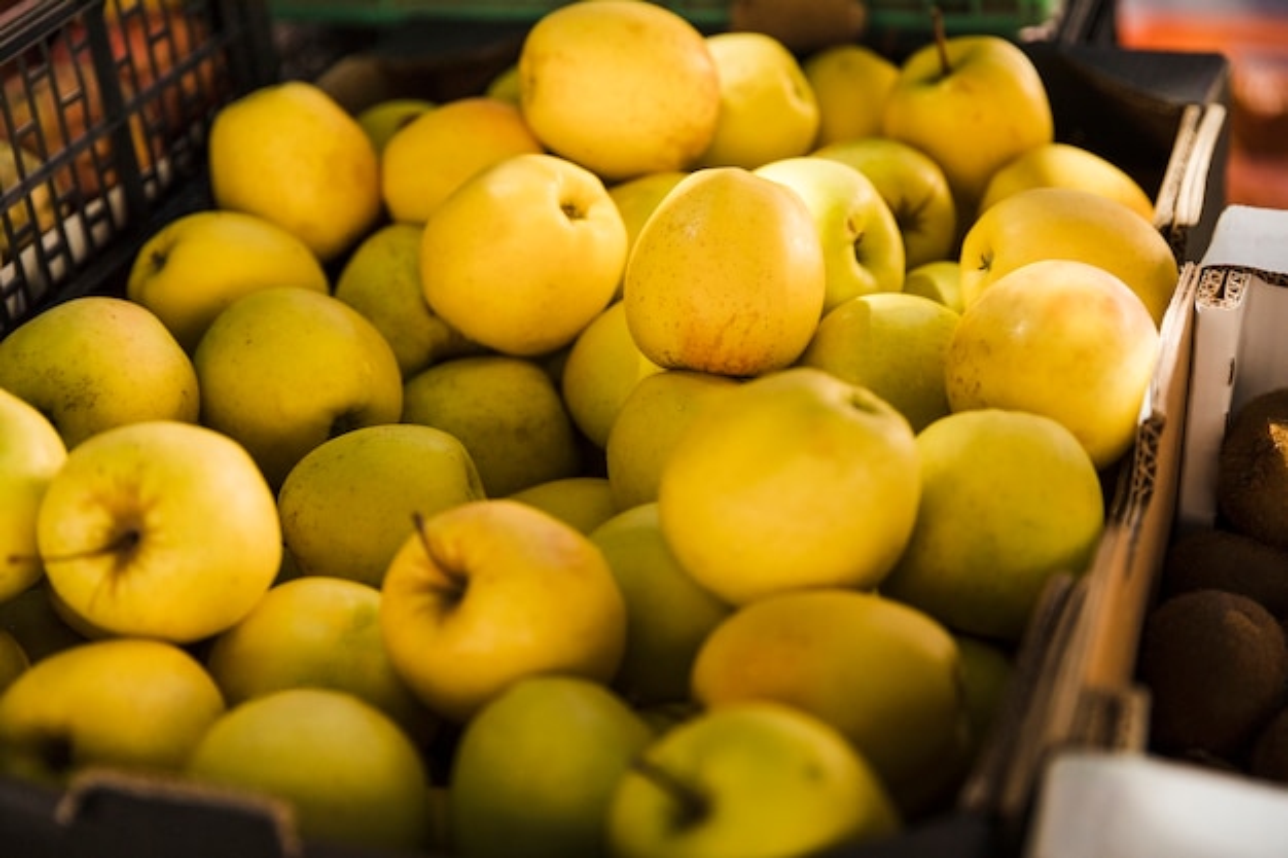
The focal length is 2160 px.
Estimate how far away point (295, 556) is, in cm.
76.8
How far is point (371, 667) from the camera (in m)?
0.681
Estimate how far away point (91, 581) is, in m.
0.656
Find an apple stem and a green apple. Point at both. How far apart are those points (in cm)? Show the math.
Apple stem: at (675, 791), depth ≈ 55.5 cm
Green apple: at (848, 677), depth ≈ 60.3 cm
Gap across the image ≈ 5.4 cm
Depth gap = 60.3 − 55.5 = 4.8 cm
Total distance = √(gap across the image² + depth gap²) = √(5.4² + 4.8²) = 7.2 cm
